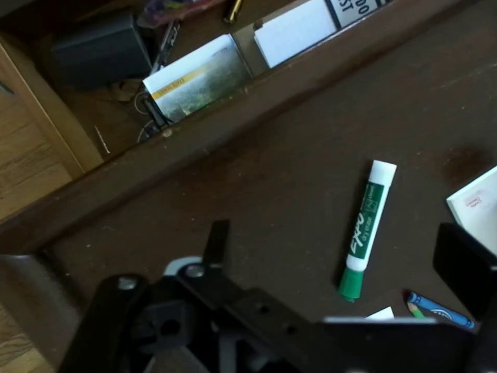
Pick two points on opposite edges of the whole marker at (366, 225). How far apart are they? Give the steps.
Actual span ≈ 11.9 cm
Opposite edges: (346, 299), (385, 162)
Span in pixels = √((385 - 346)² + (299 - 162)²) = 142 px
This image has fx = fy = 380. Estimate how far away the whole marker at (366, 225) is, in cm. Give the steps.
Depth = focal length · actual span / span in pixels = 380 · 11.9 / 142 = 31.8 cm
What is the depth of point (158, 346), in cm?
11.5
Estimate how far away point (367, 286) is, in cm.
34.2
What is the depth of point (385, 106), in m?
0.314
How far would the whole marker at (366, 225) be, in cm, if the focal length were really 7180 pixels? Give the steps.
Depth = focal length · actual span / span in pixels = 7180 · 11.9 / 142 = 601.7 cm
